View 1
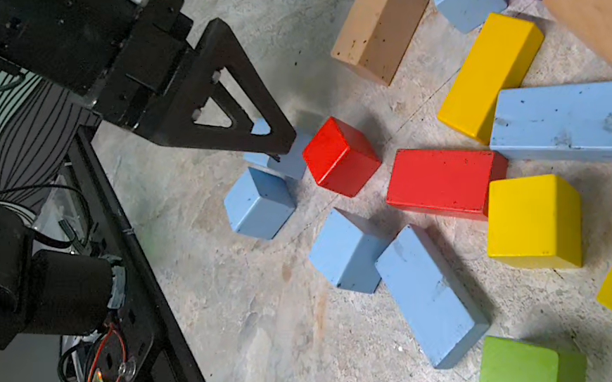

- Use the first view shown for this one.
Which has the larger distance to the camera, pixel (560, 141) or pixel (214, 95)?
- Pixel (214, 95)
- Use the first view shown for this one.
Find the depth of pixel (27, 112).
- 670 millimetres
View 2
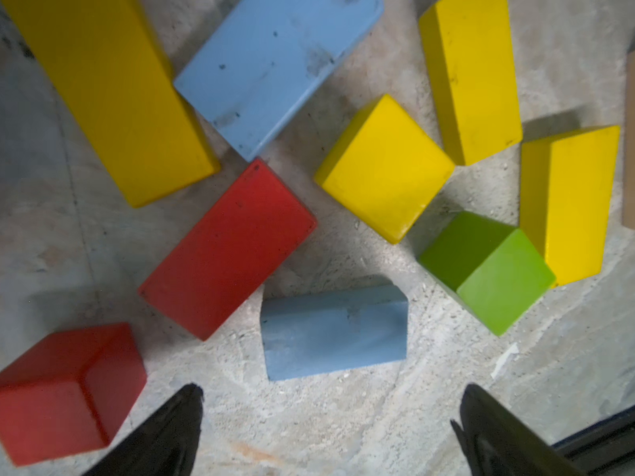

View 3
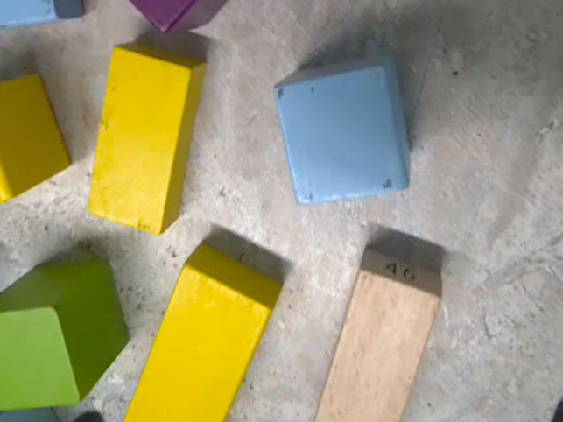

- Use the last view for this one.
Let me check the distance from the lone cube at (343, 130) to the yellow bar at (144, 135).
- 63 millimetres
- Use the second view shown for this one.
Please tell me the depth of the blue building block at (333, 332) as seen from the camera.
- 109 millimetres
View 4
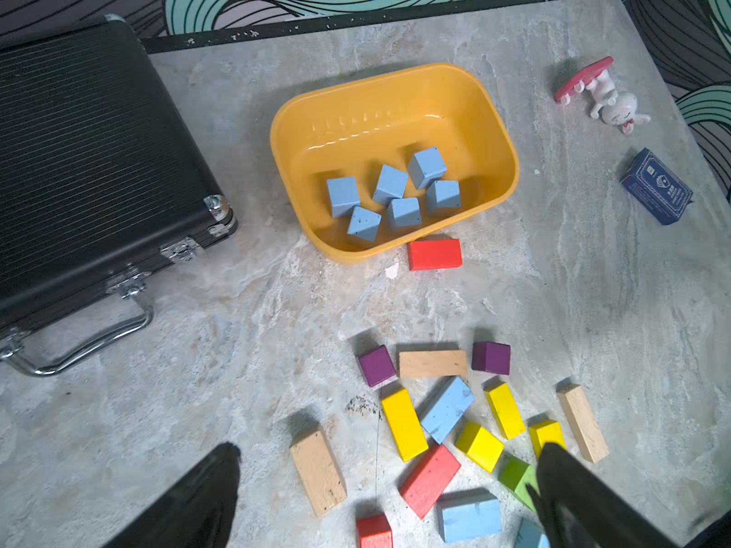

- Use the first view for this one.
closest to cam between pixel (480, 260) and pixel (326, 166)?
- Pixel (480, 260)
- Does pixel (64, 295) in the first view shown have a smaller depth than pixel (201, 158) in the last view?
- No
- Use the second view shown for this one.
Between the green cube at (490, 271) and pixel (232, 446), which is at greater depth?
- Pixel (232, 446)
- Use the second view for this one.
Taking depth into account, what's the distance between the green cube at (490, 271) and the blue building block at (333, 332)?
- 63 millimetres
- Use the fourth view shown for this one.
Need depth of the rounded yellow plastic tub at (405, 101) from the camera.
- 366 millimetres
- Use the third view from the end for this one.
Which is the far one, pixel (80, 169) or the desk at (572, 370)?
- The desk at (572, 370)
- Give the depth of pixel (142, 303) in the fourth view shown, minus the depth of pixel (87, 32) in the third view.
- 108 millimetres
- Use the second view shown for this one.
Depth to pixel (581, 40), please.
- 102 millimetres
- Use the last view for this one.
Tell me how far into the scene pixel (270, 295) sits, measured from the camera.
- 327 millimetres
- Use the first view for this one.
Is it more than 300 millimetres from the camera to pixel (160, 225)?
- Yes
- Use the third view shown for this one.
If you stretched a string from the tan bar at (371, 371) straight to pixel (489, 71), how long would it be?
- 90 millimetres
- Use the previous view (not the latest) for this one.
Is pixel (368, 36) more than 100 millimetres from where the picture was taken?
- Yes
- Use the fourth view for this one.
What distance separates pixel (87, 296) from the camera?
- 275 millimetres
